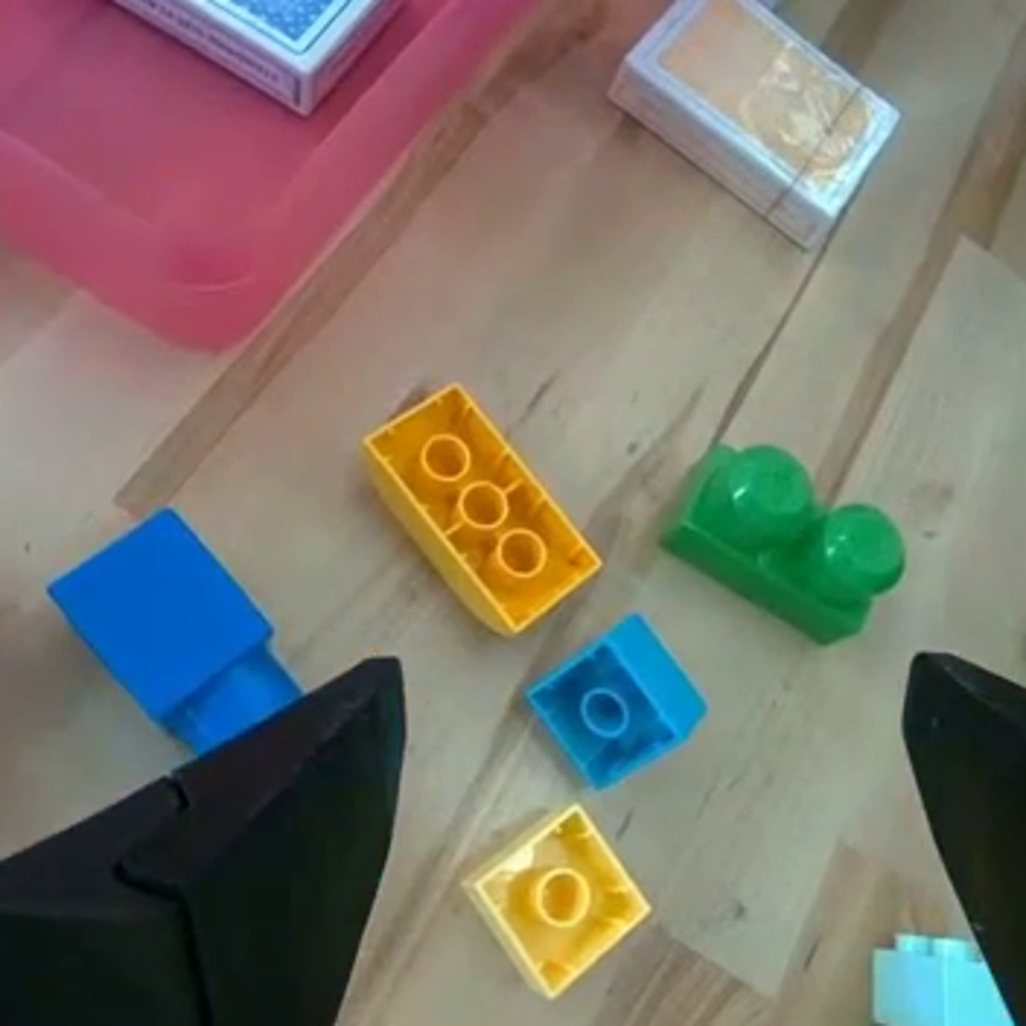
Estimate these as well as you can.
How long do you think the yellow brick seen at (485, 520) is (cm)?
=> 6.4
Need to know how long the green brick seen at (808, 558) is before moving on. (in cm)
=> 6.1
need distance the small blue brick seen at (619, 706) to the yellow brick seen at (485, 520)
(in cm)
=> 6.1
